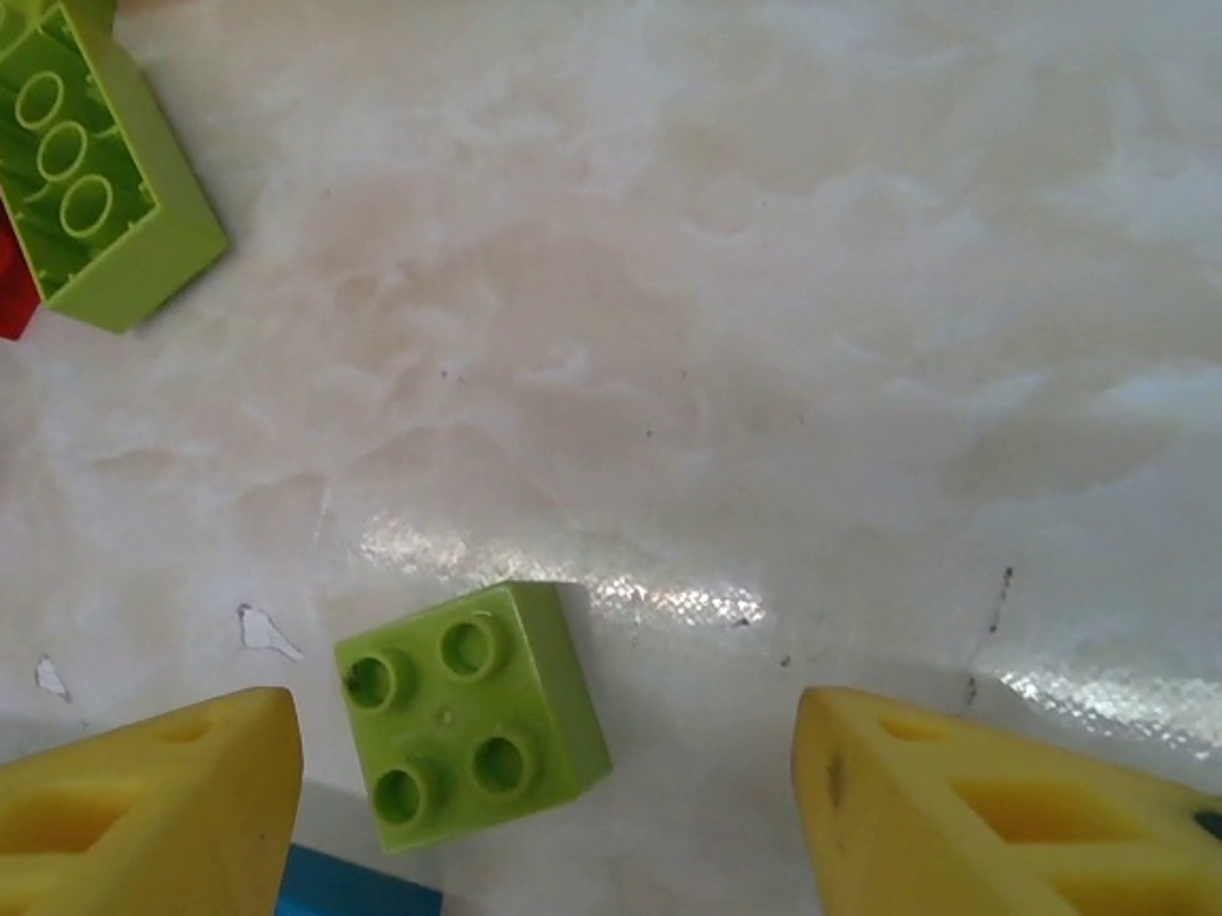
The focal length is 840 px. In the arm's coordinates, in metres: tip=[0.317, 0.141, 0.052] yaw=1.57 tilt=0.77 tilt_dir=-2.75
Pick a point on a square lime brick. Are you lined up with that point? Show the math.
Square lime brick: at (479, 734)
Going straight down, the gripper lands at: (638, 701)
Offset right in the image ≈ -0.018 m
Offset up in the image ≈ -0.003 m
Image right, in the arm's axes = (cos(yaw), sin(yaw)) = (cos(1.57), sin(1.57)) = (0.001, 1.000)
Image up, in the arm's axes = (-sin(yaw), cos(yaw)) = (-1.000, 0.001)
Move = offset right * image right + offset up * image up = -0.018 * (0.001, 1.000) + (-0.003) * (-1.000, 0.001) = (0.003, -0.018) m
Target = tip + move = (0.317, 0.141) + (0.003, -0.018) = (0.320, 0.123) m
Length of the move = sqrt(0.003^2 + (-0.018)^2) = 0.018 m
Lined up (within 0.02 m)? 0.018 < 0.02, so yes
